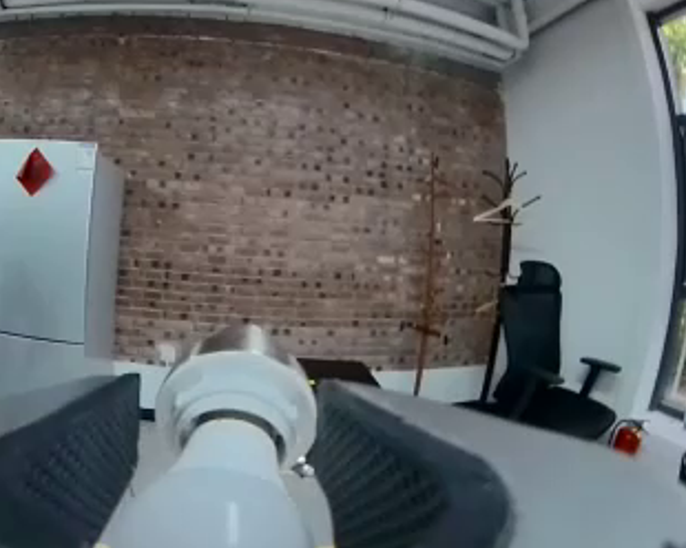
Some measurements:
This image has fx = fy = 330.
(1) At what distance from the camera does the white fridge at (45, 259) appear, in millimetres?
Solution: approximately 987 millimetres
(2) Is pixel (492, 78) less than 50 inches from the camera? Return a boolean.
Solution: false
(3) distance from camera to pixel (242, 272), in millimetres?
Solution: approximately 1907 millimetres
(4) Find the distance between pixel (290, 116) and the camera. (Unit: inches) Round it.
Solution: approximately 74 inches
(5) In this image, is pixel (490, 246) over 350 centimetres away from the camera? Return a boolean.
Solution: false
